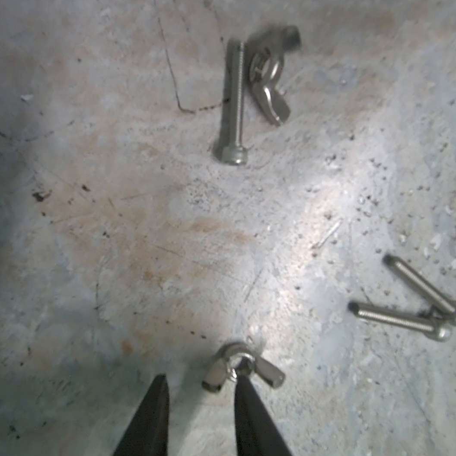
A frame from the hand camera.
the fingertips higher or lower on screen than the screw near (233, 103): lower
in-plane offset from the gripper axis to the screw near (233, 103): right by 0.010 m / up by 0.076 m
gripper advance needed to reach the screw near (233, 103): 0.039 m
